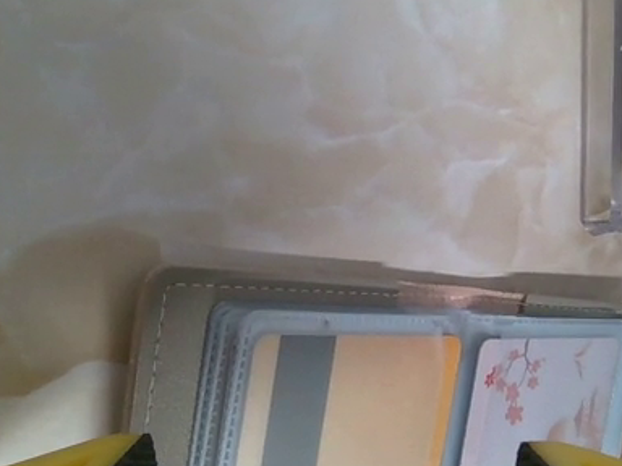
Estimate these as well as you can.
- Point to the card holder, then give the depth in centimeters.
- (167, 361), 11.8 centimeters
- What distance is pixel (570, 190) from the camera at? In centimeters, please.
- 17.8 centimeters.
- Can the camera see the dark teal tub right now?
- No.
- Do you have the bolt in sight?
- No.
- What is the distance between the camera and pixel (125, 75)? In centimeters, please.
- 10.7 centimeters.
